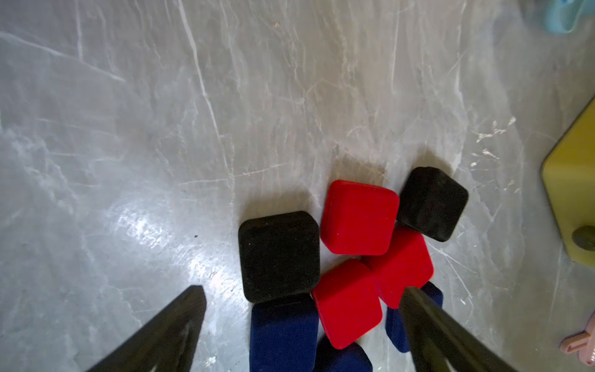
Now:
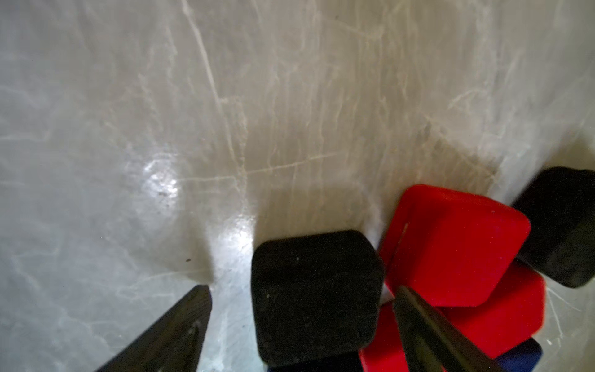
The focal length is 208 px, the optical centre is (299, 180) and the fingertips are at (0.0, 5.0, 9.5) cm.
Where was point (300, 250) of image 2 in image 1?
[268, 220]
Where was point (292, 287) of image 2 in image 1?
[263, 237]
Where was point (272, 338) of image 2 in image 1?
[252, 277]
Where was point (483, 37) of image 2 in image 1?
[356, 101]
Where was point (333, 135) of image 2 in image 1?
[283, 153]
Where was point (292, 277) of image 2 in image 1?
[263, 231]
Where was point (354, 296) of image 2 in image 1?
[302, 244]
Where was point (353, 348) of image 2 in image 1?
[306, 286]
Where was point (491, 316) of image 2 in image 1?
[396, 263]
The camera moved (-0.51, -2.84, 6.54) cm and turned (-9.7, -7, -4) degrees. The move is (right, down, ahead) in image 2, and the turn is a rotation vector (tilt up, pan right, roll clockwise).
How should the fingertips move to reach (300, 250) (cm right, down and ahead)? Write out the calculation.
In image 1: (268, 220)
Lens distortion: small
With the camera's turn undone = (268, 220) rotated by (9.7, 7, 4) degrees = (293, 183)
Parallax in y = 183 - 250 = -67 px
Pixels from centre = 183 - 180 = 3 px
Depth = (focal length * move down - pixels from centre * move ahead) / parallax = (208 * (-2.84) - 3 * 6.54) / (-67) = (-590.72 - 19.62) / (-67) = -610.34 / (-67) = 9.1 cm
Right of the camera ≈ 0.0 cm
Down from the camera ≈ 2.9 cm
From the fingertips = (right, down, depth) - fingertips = (0.0, 2.9, 9.1) - (0.0, 5.0, 9.5) = (0.0, -2.1, -0.4) cm
Is that point where the fingertips would close? no
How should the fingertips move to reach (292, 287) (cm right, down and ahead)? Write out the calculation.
In image 1: (263, 237)
Lens distortion: small
With the camera's turn undone = (263, 237) rotated by (9.7, 7, 4) degrees = (287, 198)
Parallax in y = 198 - 287 = -89 px
Pixels from centre = 198 - 180 = 18 px
Depth = (focal length * move down - pixels from centre * move ahead) / parallax = (208 * (-2.84) - 18 * 6.54) / (-89) = (-590.72 - 117.72) / (-89) = -708.44 / (-89) = 8.0 cm
Right of the camera ≈ -0.3 cm
Down from the camera ≈ 3.8 cm
From the fingertips = (right, down, depth) - fingertips = (-0.3, 3.8, 8.0) - (0.0, 5.0, 9.5) = (-0.3, -1.2, -1.5) cm
Is that point where the fingertips would close? maybe
